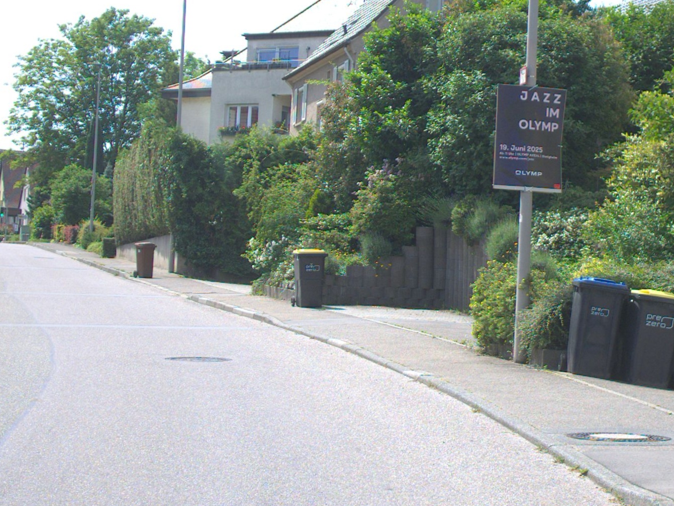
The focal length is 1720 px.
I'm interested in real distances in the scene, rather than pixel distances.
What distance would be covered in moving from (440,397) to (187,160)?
32.5 meters

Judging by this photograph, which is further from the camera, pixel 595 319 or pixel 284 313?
pixel 284 313

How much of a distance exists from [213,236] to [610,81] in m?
18.9

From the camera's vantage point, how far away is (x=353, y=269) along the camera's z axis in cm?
3339

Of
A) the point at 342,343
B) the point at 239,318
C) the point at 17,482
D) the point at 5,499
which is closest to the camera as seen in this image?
the point at 5,499

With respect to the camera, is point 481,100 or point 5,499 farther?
point 481,100

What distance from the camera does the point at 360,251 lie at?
34.6 metres

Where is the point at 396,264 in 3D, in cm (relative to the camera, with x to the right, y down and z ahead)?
(117, 22, 3357)

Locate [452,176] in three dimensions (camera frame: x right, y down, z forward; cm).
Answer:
(224, -148, 3338)

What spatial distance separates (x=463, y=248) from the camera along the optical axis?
33608 mm

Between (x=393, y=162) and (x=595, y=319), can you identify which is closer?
(x=595, y=319)

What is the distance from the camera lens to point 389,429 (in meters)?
14.2

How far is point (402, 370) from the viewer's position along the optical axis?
65.9 feet

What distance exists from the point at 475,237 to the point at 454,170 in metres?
1.76

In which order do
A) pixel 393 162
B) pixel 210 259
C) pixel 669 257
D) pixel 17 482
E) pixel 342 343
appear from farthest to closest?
pixel 210 259 > pixel 393 162 > pixel 342 343 > pixel 669 257 > pixel 17 482

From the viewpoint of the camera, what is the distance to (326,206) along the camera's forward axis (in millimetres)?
36171

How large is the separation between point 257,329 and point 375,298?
6.06 m

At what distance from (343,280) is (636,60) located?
7426 millimetres

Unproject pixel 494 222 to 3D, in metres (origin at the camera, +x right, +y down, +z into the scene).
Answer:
(2.88, -0.56, 31.48)

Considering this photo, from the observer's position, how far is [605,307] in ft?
61.2

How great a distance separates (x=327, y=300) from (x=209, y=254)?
57.1ft

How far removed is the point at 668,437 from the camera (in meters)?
13.5

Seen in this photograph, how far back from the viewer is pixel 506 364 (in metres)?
20.5
